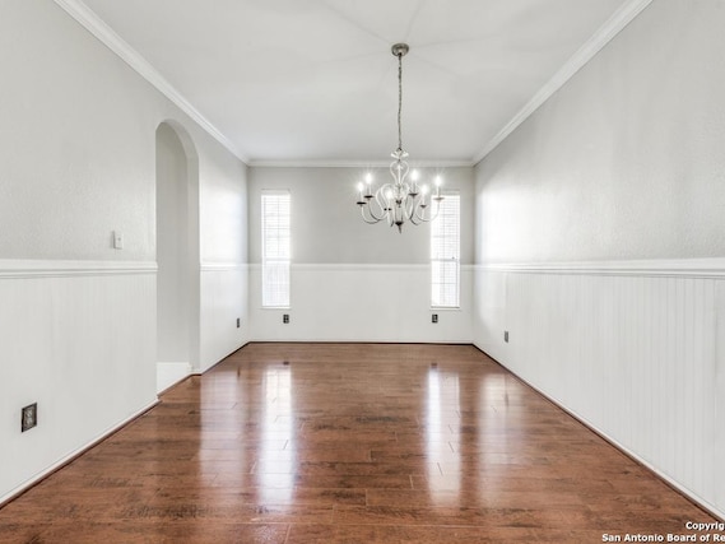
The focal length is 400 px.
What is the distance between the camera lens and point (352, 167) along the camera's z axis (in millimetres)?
5913

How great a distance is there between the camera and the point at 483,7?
2.41 m

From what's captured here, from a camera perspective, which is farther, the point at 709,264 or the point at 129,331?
the point at 129,331

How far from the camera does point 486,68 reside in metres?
3.14

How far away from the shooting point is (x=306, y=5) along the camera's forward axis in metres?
2.39

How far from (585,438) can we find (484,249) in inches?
121

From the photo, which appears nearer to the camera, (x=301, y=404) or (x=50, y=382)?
(x=50, y=382)

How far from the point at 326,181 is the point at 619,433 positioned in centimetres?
468

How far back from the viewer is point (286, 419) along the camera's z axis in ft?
9.65

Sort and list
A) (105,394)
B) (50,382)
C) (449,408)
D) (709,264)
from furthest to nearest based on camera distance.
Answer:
(449,408), (105,394), (50,382), (709,264)

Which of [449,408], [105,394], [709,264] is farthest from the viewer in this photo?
[449,408]

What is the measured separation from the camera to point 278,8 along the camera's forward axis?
241 centimetres

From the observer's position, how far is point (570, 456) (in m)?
2.41

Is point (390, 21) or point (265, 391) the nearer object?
point (390, 21)

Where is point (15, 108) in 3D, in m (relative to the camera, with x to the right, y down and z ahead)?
(-1.74, -0.82, 1.99)

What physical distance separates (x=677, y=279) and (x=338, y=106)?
3072 millimetres

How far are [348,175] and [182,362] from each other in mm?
3381

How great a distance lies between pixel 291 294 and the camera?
598 cm

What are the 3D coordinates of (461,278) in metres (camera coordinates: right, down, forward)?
(1.47, 0.09, 5.94)

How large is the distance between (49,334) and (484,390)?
330 centimetres

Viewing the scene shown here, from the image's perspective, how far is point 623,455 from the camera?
2409mm

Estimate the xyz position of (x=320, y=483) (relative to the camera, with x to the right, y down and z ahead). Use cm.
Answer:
(-22, 110, 208)

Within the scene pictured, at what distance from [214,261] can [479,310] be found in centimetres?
353
